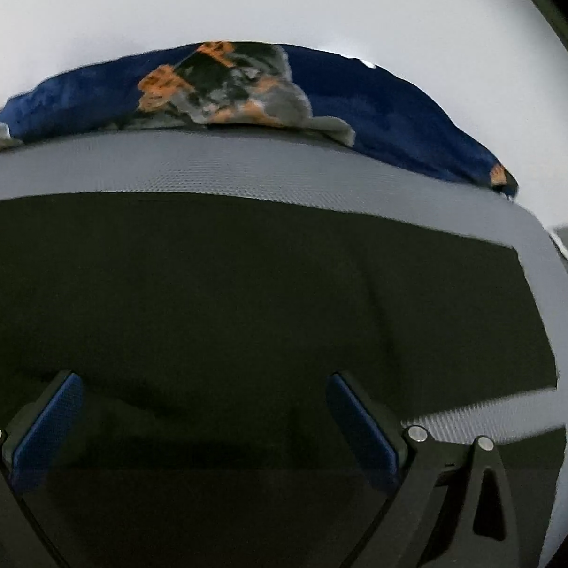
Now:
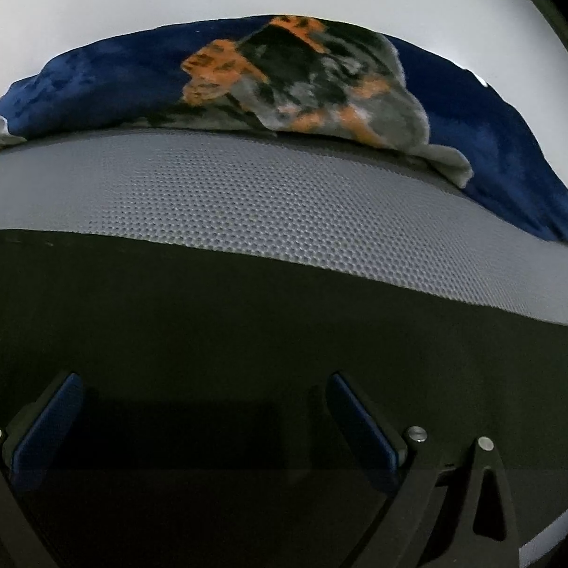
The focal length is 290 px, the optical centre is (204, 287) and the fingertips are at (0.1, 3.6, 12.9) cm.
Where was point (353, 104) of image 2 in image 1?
[252, 99]
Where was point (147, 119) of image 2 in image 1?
[115, 124]
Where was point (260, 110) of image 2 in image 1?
[191, 111]
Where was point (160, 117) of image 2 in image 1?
[124, 121]
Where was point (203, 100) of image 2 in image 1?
[153, 107]
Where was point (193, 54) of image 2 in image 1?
[145, 76]
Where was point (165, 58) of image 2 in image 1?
[126, 80]
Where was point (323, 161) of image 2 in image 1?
[240, 141]
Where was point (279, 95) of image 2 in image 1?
[203, 100]
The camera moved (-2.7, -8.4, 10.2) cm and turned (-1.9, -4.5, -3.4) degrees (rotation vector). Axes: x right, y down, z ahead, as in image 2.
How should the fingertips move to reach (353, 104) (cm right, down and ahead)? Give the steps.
In image 1: (252, 99)
Lens distortion: too large to triangulate
Depth by eye ≈ 18.0 cm
Right of the camera ≈ 12.3 cm
Down from the camera ≈ -15.1 cm
Offset = (right, down, depth) − fingertips = (12.3, -15.1, 18.0) − (0.1, 3.6, 12.9) = (12.2, -18.7, 5.1) cm
Would the fingertips close on that exact spot? no
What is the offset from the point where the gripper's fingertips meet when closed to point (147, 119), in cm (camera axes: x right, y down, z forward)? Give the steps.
In image 1: (115, 124)
Lens distortion: too large to triangulate
Depth by eye ≈ 26.0 cm
Right of the camera ≈ -5.9 cm
Down from the camera ≈ -17.4 cm
Offset = (right, down, depth) − fingertips = (-5.9, -17.4, 26.0) − (0.1, 3.6, 12.9) = (-6.0, -21.0, 13.1) cm
Would the fingertips close on that exact spot? no
